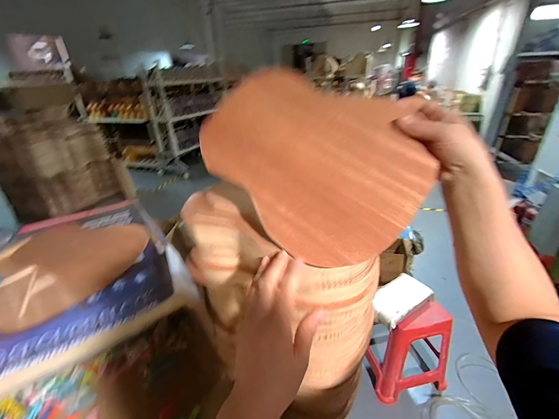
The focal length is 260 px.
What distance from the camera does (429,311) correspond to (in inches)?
48.00

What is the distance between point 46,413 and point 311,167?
77.8cm

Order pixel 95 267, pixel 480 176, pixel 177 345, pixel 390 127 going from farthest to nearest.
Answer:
pixel 177 345
pixel 95 267
pixel 390 127
pixel 480 176

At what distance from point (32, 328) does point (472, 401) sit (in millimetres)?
1727

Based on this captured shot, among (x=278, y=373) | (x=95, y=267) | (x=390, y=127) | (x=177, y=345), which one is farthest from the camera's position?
(x=177, y=345)

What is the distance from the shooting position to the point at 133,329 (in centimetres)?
46.1

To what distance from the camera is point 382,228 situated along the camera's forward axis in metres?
0.32

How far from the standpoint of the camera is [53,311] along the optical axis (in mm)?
476

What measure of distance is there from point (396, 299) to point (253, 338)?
1.15m

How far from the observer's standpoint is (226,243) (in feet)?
1.39

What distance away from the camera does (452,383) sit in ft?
4.57

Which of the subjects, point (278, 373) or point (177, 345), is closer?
point (278, 373)

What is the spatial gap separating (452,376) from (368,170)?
5.429 ft

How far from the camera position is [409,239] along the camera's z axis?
198.6cm

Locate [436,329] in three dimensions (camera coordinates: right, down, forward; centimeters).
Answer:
(70.5, 53.8, 118.3)

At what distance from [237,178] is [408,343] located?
1244mm

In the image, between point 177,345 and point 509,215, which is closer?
point 509,215

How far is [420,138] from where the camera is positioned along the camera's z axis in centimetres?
33.2

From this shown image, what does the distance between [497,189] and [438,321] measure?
44.90 inches

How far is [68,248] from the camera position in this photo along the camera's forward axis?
1.833ft

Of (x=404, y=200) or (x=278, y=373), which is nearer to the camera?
(x=278, y=373)

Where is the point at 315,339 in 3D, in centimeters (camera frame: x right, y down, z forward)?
(5.6, 20.0, 40.5)

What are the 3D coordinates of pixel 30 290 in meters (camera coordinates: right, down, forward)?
(-0.473, 0.154, 0.501)
